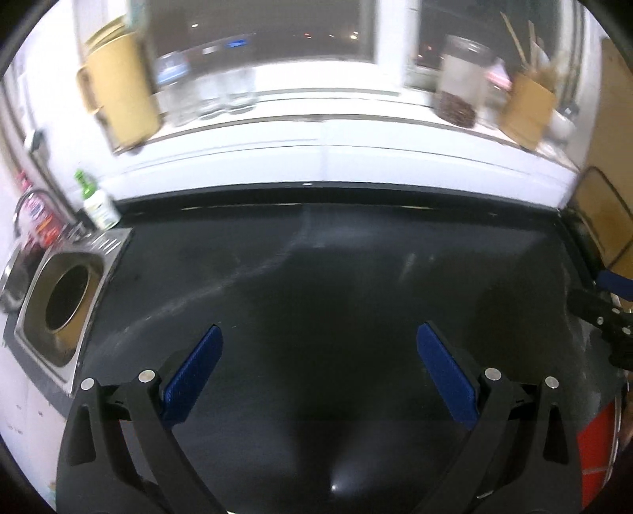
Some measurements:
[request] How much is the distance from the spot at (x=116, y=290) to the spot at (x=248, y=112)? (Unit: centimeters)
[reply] 41.4 centimeters
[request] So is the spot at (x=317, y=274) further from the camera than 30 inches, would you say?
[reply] no
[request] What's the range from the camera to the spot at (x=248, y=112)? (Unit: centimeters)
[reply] 35.3 centimeters
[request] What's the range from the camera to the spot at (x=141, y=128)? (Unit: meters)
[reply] 0.328 meters
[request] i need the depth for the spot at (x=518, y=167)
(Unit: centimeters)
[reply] 35.0 centimeters
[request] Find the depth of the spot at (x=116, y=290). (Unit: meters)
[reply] 0.349 meters
